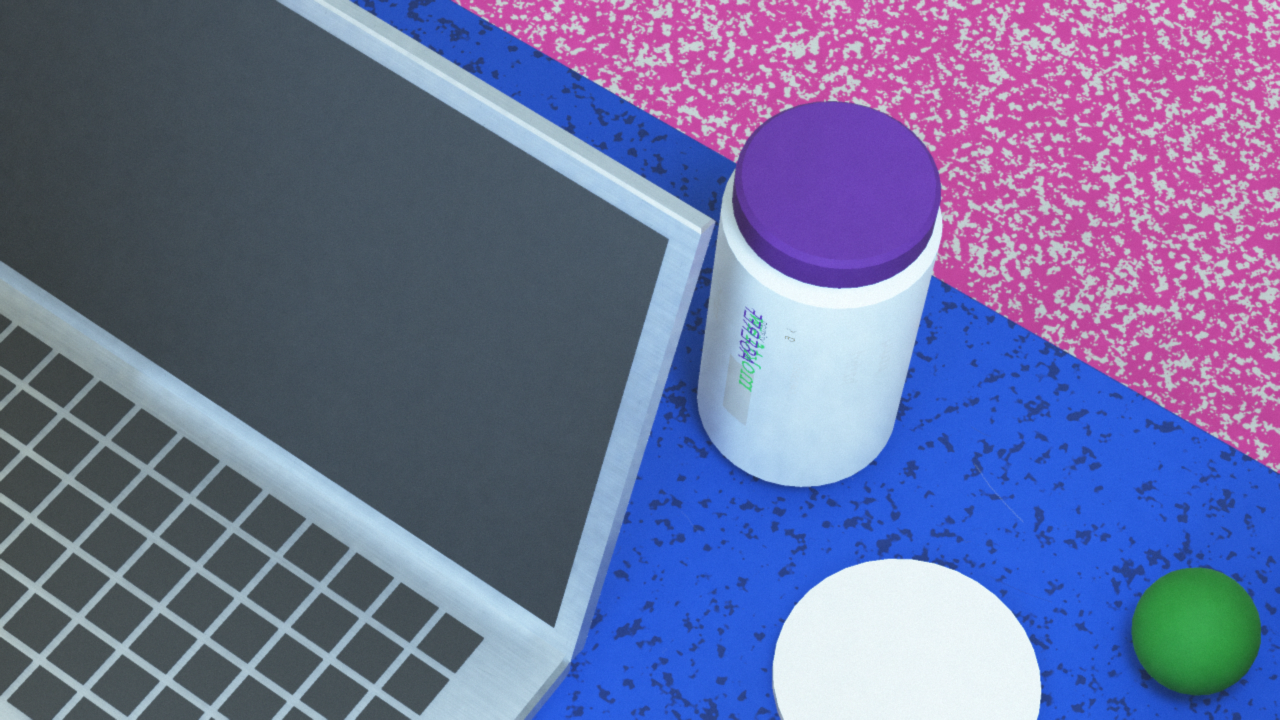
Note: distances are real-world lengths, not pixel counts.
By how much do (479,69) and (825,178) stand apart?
234 millimetres

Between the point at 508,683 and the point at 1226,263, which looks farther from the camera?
the point at 1226,263

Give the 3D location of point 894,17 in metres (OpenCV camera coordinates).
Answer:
(0.200, -0.269, 2.171)

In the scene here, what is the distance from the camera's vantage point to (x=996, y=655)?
0.94 metres

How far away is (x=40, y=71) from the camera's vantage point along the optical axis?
0.92m

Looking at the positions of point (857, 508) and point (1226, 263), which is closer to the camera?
point (857, 508)

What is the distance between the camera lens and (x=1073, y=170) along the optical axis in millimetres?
2100

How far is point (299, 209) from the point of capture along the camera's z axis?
0.88 m

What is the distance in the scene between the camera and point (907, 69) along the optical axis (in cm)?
214.4

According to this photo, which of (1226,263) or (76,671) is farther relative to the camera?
(1226,263)

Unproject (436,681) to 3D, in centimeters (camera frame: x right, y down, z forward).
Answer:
(-6.7, 10.6, 91.4)

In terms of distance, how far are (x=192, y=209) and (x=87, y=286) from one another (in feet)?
0.24

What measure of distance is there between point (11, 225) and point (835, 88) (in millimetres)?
1229

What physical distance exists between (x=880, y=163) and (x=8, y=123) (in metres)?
0.30

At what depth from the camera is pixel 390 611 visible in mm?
927

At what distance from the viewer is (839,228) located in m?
0.86

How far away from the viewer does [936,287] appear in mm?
1024
